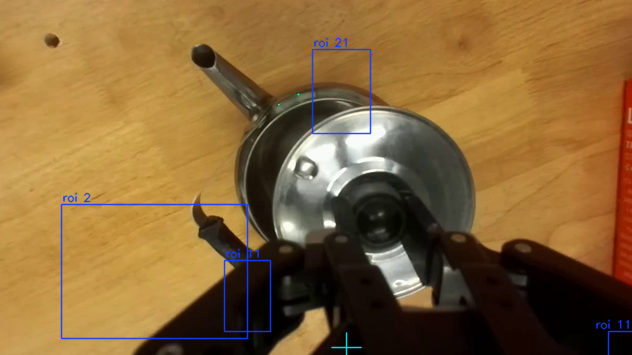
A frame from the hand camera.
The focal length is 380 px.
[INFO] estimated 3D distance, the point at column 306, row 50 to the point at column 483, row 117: 140 mm
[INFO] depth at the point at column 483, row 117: 285 mm
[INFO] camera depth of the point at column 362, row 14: 266 mm
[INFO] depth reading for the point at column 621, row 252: 303 mm
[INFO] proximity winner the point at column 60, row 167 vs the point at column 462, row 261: the point at column 462, row 261
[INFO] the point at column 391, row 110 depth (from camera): 173 mm
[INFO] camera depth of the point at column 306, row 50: 269 mm
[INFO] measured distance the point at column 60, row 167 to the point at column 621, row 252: 435 mm
